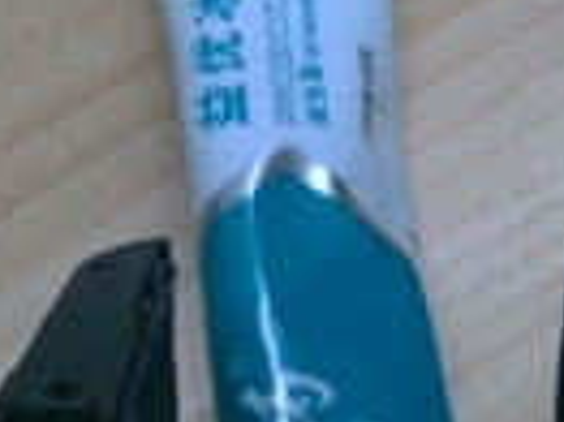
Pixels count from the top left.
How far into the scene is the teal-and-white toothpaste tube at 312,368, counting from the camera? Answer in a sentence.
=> Looking through the camera, the teal-and-white toothpaste tube at 312,368 is about 0.124 m away.
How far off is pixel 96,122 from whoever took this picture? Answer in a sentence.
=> Along the camera's viewing axis, pixel 96,122 is 0.162 m out.
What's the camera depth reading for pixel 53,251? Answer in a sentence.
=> The scene depth at pixel 53,251 is 0.153 m.
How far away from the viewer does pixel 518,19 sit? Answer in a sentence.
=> From where the picture was taken, pixel 518,19 is about 0.173 m away.
